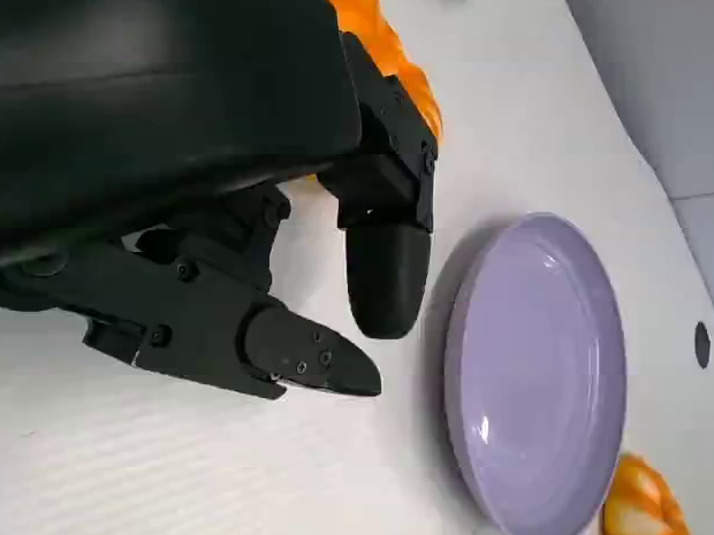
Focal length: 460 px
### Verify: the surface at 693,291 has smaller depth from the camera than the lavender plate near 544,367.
No.

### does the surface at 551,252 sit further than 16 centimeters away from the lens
Yes.

